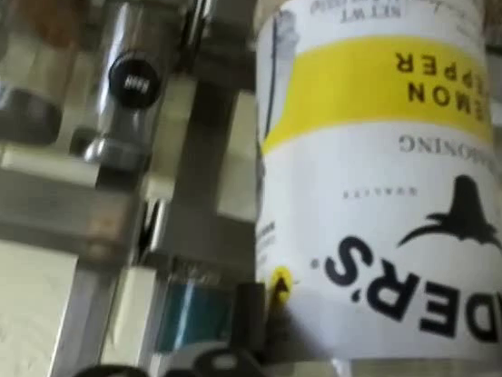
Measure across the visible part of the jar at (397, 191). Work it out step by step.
Real size ≈ 5.7 cm
Edge pixels: (261, 205), (496, 182)
Apparent size = √((496 - 261)² + (205 - 182)²) = 236 px
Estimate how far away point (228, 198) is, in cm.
40.3
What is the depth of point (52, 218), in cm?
30.0
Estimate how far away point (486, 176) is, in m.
0.16
